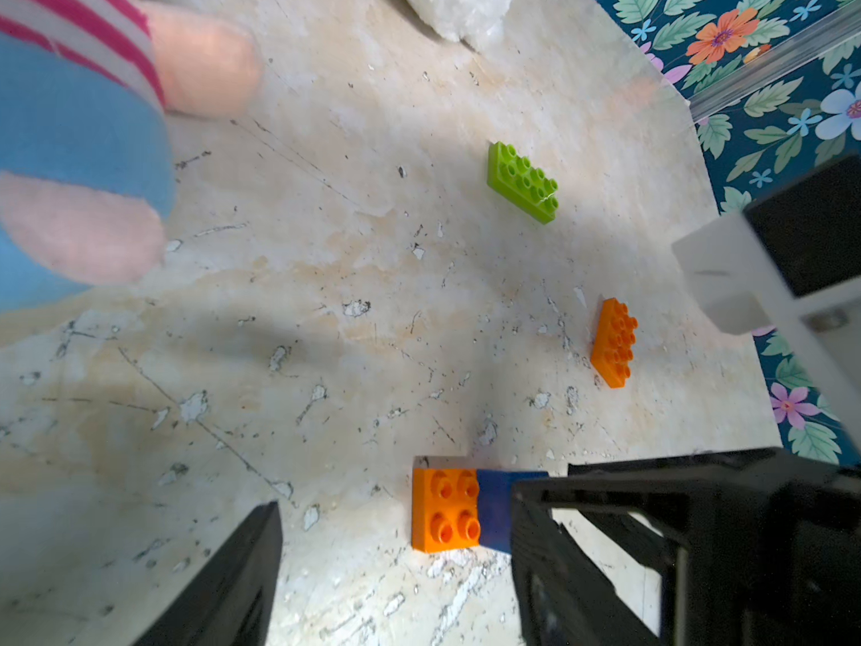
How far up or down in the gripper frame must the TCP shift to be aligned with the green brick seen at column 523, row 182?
up: 4.0 centimeters
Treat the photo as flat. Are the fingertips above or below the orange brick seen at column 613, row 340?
below
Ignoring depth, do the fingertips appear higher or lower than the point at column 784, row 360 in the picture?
lower
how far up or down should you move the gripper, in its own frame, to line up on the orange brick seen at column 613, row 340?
down: 6.7 centimeters
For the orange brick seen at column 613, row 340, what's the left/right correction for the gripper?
right: 16.4 centimeters
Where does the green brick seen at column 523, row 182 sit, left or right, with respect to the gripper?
right
